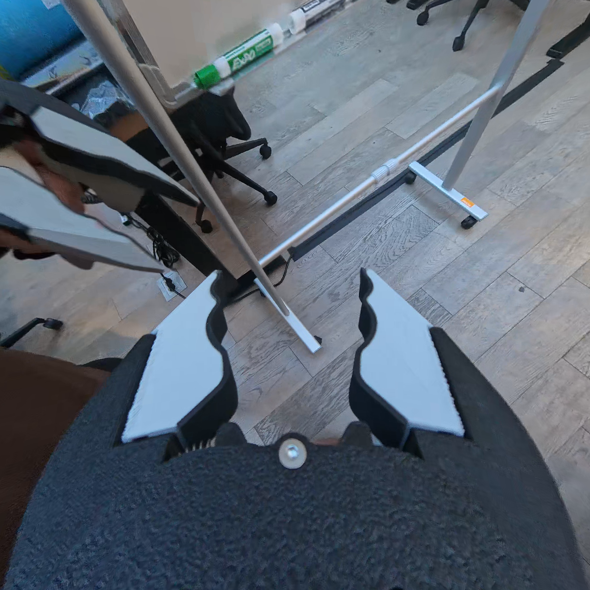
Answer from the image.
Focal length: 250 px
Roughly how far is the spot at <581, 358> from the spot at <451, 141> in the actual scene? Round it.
115 centimeters.
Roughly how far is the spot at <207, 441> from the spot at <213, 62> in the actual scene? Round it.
39 centimeters.
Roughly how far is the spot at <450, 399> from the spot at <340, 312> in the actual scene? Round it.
104 centimeters.
